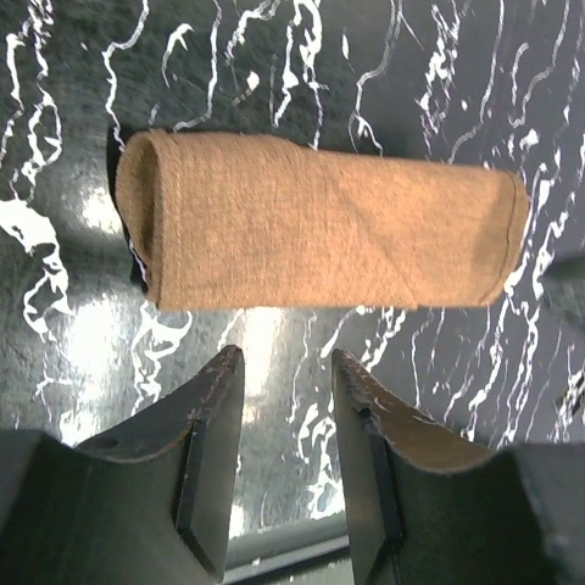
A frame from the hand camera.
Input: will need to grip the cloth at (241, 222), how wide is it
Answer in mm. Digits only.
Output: 78
